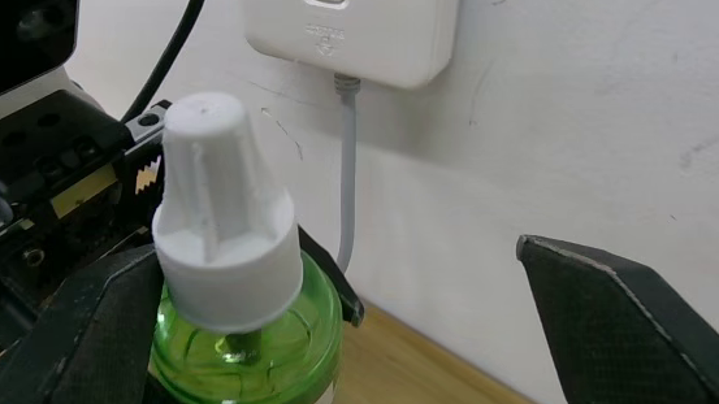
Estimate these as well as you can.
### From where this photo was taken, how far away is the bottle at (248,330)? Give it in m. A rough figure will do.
Around 0.10 m.

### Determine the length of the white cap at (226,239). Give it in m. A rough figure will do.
Around 0.04 m.

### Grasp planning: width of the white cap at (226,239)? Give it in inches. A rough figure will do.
Around 1 in.

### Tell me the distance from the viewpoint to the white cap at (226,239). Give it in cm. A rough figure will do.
Around 9 cm.

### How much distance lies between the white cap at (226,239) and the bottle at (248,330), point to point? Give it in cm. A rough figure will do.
Around 2 cm.

